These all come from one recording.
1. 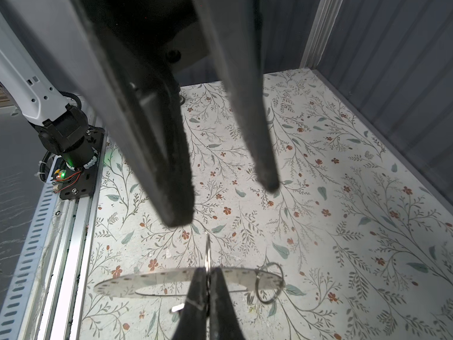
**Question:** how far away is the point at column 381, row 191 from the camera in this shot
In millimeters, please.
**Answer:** 462 millimetres

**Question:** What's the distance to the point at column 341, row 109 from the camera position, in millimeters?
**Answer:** 621 millimetres

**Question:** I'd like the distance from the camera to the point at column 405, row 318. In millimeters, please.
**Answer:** 334 millimetres

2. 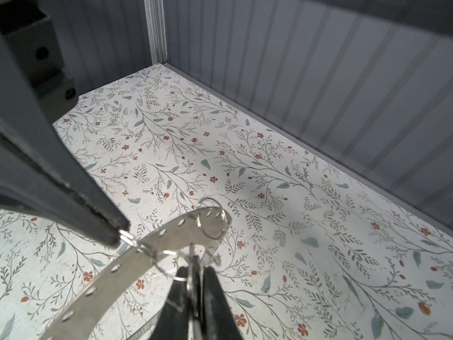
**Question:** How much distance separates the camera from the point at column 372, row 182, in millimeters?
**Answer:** 551 millimetres

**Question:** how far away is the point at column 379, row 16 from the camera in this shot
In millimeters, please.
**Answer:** 385 millimetres

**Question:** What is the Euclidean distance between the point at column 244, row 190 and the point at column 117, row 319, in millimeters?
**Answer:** 307 millimetres

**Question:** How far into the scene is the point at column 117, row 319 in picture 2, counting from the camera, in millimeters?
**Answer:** 295 millimetres

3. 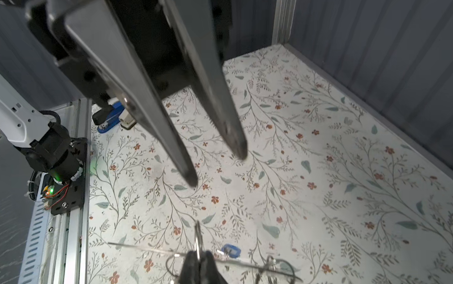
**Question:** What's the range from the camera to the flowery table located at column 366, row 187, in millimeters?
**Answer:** 453 millimetres

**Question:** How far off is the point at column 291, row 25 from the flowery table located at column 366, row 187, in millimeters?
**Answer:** 591 millimetres

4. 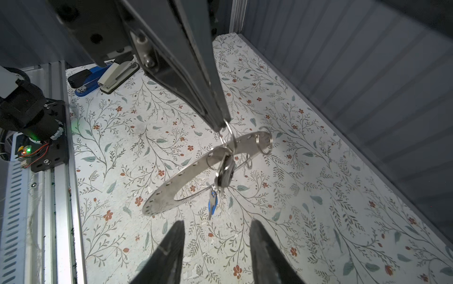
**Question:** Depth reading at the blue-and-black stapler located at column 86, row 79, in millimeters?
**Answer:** 487 millimetres

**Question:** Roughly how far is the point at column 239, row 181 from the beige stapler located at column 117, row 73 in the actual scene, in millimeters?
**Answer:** 499 millimetres

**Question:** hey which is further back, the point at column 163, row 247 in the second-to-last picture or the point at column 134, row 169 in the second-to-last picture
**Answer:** The point at column 134, row 169 in the second-to-last picture

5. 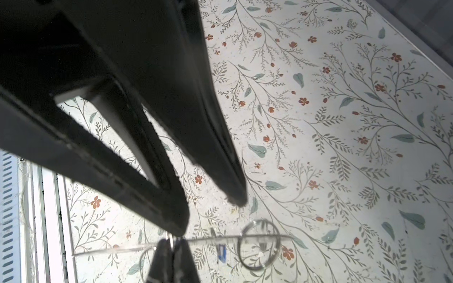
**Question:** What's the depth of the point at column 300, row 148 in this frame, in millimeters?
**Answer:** 450 millimetres

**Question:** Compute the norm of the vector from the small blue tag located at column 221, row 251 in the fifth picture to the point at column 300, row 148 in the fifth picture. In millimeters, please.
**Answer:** 206 millimetres

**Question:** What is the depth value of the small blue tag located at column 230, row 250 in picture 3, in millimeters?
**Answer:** 384 millimetres

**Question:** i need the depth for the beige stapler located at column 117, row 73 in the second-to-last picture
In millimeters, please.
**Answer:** 520 millimetres

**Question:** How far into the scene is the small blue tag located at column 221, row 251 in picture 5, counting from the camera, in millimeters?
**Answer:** 387 millimetres

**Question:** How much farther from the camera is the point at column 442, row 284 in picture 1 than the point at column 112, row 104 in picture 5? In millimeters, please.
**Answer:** 272 millimetres

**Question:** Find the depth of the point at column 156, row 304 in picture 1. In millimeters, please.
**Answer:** 317 millimetres

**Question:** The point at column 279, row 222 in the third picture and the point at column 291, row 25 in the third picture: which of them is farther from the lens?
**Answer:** The point at column 291, row 25 in the third picture

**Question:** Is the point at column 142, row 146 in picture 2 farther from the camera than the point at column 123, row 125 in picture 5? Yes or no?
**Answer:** Yes

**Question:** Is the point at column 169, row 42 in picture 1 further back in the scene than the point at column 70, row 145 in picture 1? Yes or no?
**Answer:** No

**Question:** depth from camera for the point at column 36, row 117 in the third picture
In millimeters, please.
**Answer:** 360 millimetres

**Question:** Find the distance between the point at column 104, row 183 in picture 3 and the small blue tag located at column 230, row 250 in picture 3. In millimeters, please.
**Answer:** 327 millimetres

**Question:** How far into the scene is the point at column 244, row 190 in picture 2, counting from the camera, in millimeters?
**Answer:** 464 millimetres

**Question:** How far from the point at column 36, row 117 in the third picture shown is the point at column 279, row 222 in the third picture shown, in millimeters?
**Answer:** 500 millimetres

